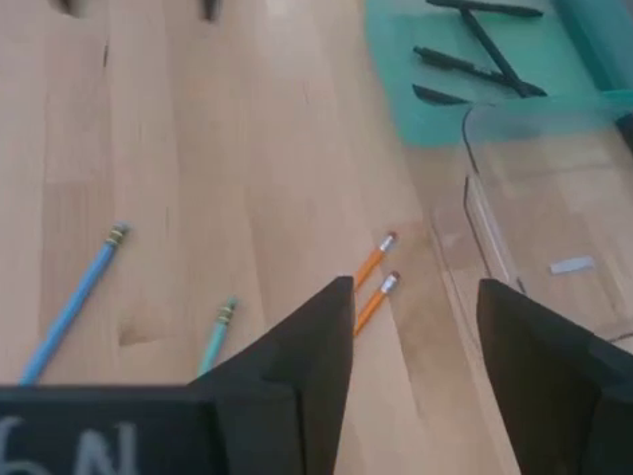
Ignoring left-right and up-down, how far ahead of the fingers along the tool axis is the blue pencil at (59, 328)?
(1) 6 inches (2) 3 inches (3) 9 inches
Answer: 1
What lateral offset separates the blue pencil at (59, 328) from the gripper's fingertips?
(1) 9 inches to the right (2) 9 inches to the left
Answer: 2
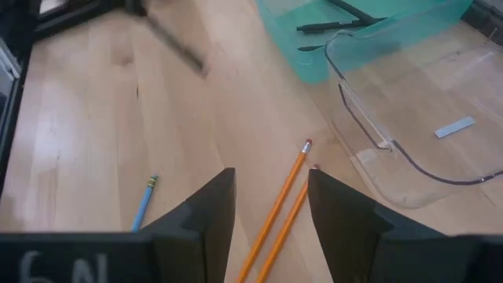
Ignoring left-right and up-down, how far ahead of the fingers along the tool axis is the light-blue pencil at (151, 185)?
(1) 7 inches (2) 3 inches (3) 5 inches
Answer: 1
What lateral offset separates the light-blue pencil at (151, 185) from the gripper's fingertips?
(1) 5 inches to the right (2) 5 inches to the left
Answer: 2
